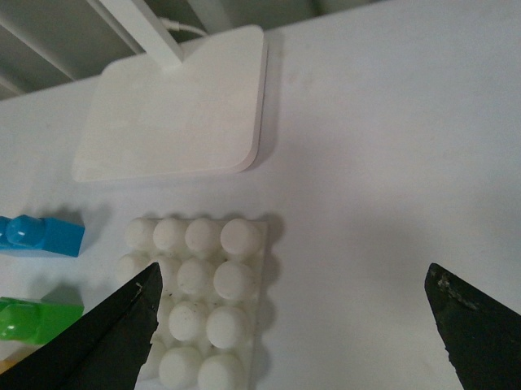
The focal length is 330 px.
The lateral offset of the white stand at pixel (183,119) from the gripper fingertips is 0.082 m to the left.
Only counting the approach direction, the white stand at pixel (183,119) is forward of the fingertip plane by 0.225 m.
